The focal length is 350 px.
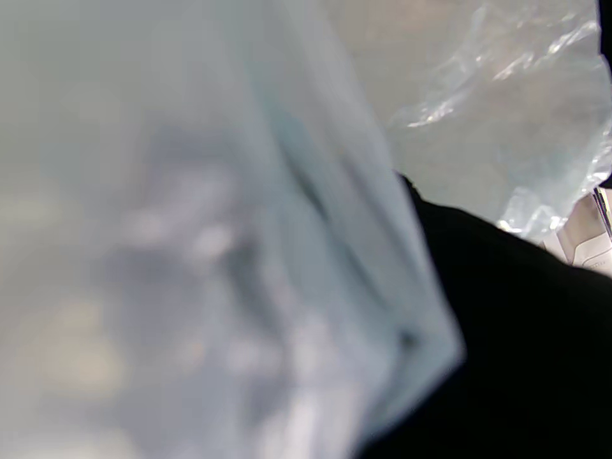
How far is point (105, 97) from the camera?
0.271 ft

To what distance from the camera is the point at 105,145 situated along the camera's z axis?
0.267ft

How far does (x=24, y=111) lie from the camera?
77 millimetres

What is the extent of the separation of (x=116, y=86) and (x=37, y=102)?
1.8cm

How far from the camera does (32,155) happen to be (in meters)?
0.076

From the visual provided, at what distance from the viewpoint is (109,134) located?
82 mm

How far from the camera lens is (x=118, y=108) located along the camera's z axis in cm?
8.3

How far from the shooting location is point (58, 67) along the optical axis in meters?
0.081

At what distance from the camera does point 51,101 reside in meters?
0.079

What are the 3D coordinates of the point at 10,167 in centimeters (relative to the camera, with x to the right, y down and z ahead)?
(-6.7, -1.4, 7.4)

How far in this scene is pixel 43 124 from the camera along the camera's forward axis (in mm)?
78

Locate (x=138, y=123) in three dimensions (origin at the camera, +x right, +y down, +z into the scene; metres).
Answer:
(-0.042, -0.026, 0.084)

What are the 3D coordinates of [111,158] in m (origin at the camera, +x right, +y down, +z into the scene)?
(-0.047, -0.017, 0.081)
